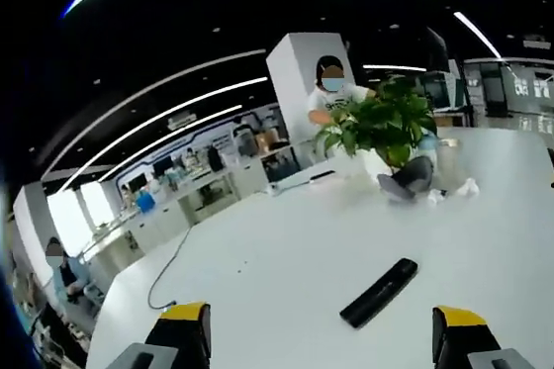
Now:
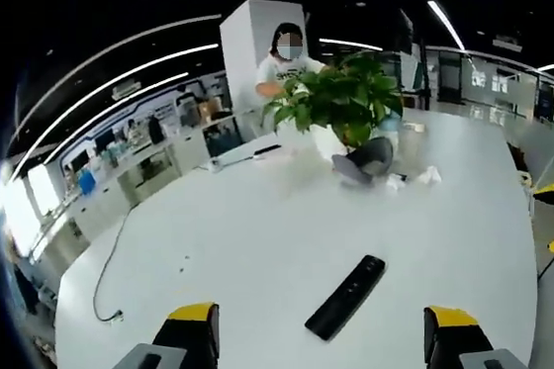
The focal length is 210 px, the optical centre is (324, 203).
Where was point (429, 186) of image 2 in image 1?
[467, 197]
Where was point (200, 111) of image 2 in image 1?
[257, 141]
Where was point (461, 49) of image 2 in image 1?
[498, 58]
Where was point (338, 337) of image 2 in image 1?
[368, 326]
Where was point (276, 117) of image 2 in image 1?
[326, 143]
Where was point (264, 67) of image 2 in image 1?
[314, 96]
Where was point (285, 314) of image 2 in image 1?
[325, 307]
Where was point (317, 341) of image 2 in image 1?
[348, 330]
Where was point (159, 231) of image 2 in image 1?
[220, 243]
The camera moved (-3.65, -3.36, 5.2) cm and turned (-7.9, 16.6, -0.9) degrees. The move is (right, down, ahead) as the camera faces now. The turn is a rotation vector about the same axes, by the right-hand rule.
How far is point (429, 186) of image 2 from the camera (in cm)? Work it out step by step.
Match in image 1: (467, 197)
Lens distortion: too large to triangulate
Depth by eye ≈ 47.3 cm
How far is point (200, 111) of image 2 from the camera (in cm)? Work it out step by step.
Match in image 1: (257, 141)
Lens distortion: too large to triangulate
Depth by eye ≈ 223.0 cm
